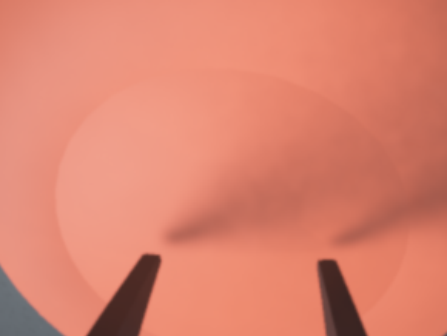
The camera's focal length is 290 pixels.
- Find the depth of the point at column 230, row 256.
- Estimated at 10.9 centimetres.
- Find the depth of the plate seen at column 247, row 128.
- Estimated at 8.6 centimetres.
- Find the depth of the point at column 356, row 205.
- Estimated at 9.2 centimetres.
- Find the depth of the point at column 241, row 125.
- Estimated at 8.6 centimetres.
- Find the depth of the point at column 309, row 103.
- Estimated at 8.0 centimetres.
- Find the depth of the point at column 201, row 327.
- Estimated at 13.5 centimetres.
